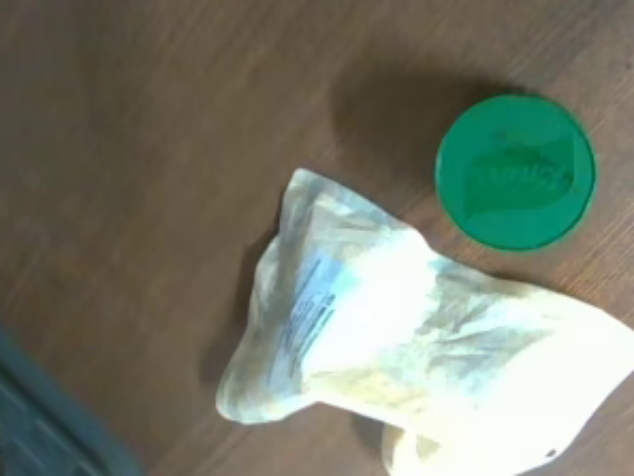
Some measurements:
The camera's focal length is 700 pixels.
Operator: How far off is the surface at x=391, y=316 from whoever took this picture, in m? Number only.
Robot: 0.360
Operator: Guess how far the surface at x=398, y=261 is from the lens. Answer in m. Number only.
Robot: 0.369
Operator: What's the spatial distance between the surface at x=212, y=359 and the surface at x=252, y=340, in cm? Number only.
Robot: 6.0
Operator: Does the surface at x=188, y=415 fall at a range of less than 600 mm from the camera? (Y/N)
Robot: Y
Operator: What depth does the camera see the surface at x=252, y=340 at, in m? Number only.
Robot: 0.392
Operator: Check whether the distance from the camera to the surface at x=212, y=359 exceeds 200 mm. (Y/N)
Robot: Y
